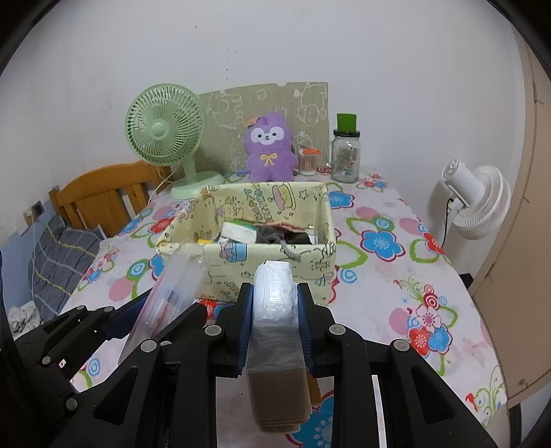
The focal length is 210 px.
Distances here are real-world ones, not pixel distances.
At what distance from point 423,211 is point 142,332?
3.077ft

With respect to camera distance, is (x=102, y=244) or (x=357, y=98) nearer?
(x=357, y=98)

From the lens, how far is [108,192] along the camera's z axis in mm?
711

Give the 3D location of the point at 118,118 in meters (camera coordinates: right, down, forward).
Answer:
(-0.592, -0.449, 0.552)

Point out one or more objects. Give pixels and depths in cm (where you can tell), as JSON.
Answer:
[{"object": "white bagged wad", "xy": [274, 292], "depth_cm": 11.0}, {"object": "purple plush", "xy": [270, 151], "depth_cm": 52.6}, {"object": "white packet", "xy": [239, 234], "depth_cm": 27.8}, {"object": "rope handle", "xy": [292, 253]}]

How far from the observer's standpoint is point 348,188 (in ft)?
1.687

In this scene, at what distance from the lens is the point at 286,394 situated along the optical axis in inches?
3.38

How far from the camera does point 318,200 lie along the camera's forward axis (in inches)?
12.36

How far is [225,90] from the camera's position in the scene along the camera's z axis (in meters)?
0.529

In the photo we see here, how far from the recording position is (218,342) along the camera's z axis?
0.073 m

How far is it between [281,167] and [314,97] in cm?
25.9

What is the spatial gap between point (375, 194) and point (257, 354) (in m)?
0.489

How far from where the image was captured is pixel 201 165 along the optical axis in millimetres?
681

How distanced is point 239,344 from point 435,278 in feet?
1.031

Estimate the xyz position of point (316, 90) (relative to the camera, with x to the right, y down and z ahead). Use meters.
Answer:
(0.129, -0.436, 0.516)

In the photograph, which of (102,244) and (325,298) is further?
(102,244)

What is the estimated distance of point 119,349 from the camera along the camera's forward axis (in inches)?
7.74

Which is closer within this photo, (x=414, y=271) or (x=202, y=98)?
(x=414, y=271)
